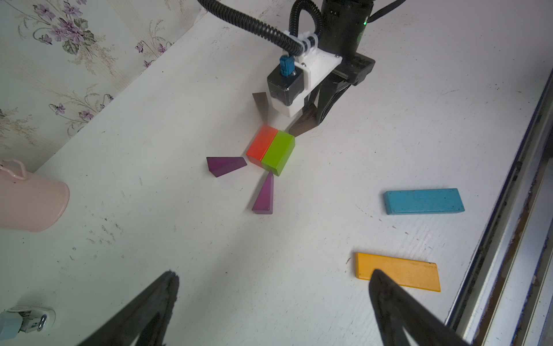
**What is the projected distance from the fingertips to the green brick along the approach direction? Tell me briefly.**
22.6 centimeters more.

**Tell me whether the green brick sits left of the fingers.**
no

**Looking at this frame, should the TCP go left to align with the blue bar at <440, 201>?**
no

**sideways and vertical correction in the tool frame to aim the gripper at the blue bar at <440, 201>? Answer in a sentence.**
You'd move 22.4 centimeters to the right and 6.3 centimeters down.

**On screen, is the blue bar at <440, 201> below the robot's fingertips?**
No.

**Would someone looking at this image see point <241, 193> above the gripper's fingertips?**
Yes.

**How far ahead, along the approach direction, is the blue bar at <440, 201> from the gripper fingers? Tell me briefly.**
15.1 centimeters more.

